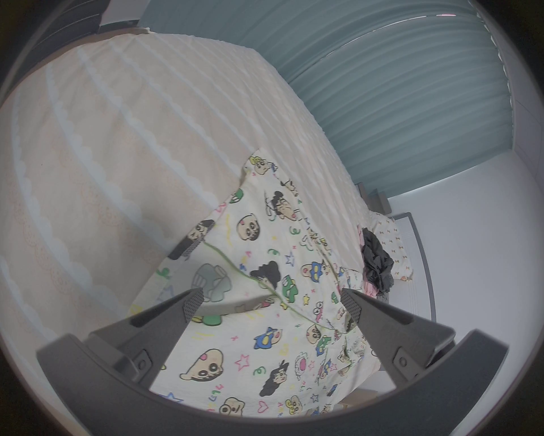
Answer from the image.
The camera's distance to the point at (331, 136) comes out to 117.3 centimeters.
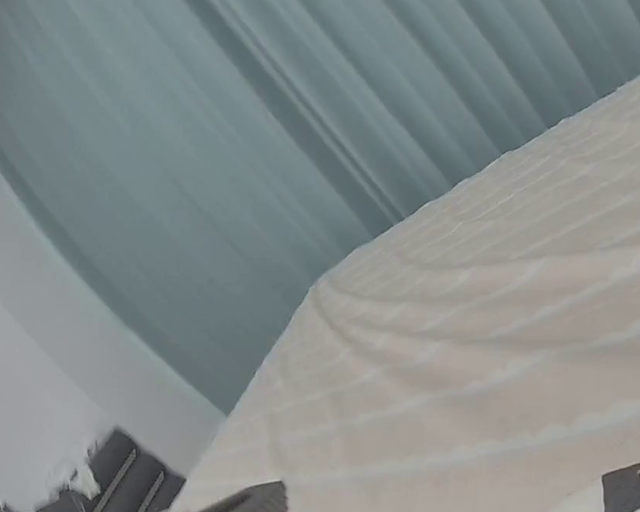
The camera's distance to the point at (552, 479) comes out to 20.4 centimeters.
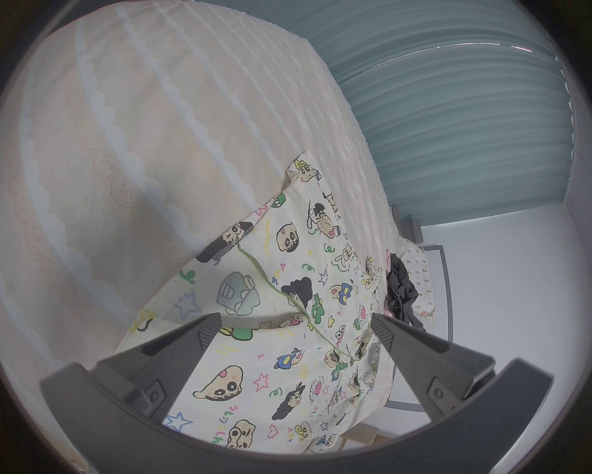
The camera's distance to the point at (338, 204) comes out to 35.3 centimeters.
